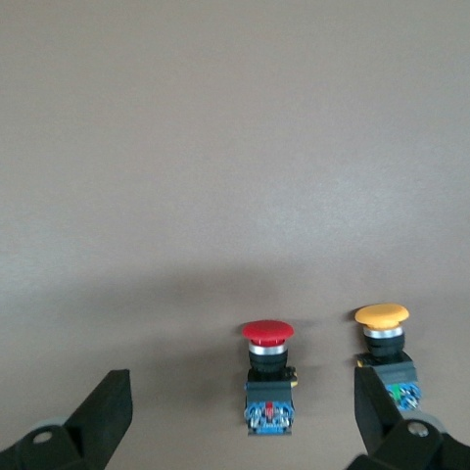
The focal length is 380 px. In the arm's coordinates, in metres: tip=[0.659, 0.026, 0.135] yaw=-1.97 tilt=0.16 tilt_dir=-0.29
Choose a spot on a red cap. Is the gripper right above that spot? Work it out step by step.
Red cap: at (266, 333)
Spot straight below the gripper: (255, 321)
Offset right in the picture ≈ 0.009 m
Offset up in the picture ≈ -0.006 m
Picture right, in the arm's axes = (cos(yaw), sin(yaw)) = (cos(-1.97), sin(-1.97)) = (-0.389, -0.921)
Picture up, in the arm's axes = (-sin(yaw), cos(yaw)) = (0.921, -0.389)
Move = offset right × picture right + offset up × picture up = 0.009 × (-0.389, -0.921) + (-0.006) × (0.921, -0.389) = (-0.009, -0.006) m
Goal = tip + move = (0.659, 0.026) + (-0.009, -0.006) = (0.650, 0.020) m
Length of the move = √((-0.009)² + (-0.006)²) = 0.011 m
Lined up (within 0.02 m)? 0.011 < 0.02, so yes
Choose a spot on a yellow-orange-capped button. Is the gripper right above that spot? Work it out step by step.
Yellow-orange-capped button: at (381, 315)
Spot straight below the gripper: (255, 321)
Offset right in the picture ≈ 0.092 m
Offset up in the picture ≈ 0.005 m
Picture right, in the arm's axes = (cos(yaw), sin(yaw)) = (cos(-1.97), sin(-1.97)) = (-0.389, -0.921)
Picture up, in the arm's axes = (-sin(yaw), cos(yaw)) = (0.921, -0.389)
Move = offset right × picture right + offset up × picture up = 0.092 × (-0.389, -0.921) + 0.005 × (0.921, -0.389) = (-0.031, -0.087) m
Goal = tip + move = (0.659, 0.026) + (-0.031, -0.087) = (0.628, -0.061) m
Length of the move = √((-0.031)² + (-0.087)²) = 0.092 m
Lined up (within 0.02 m)? 0.092 ≥ 0.02, so no
